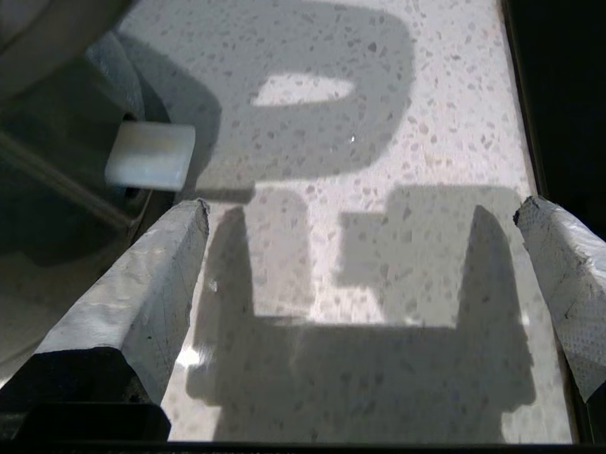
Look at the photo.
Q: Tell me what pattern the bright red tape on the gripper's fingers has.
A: The covering on the gripper's fingers is silvery grey, not bright red, and it has no clear pattern, just wrinkles.
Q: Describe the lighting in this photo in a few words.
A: Harsh light with strong shadows
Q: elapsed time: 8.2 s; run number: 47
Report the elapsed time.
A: 8.2 s
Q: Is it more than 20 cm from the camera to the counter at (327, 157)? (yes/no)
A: no
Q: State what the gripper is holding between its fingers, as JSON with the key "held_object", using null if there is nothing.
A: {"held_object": null}
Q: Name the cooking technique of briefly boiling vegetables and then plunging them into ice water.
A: Blanching
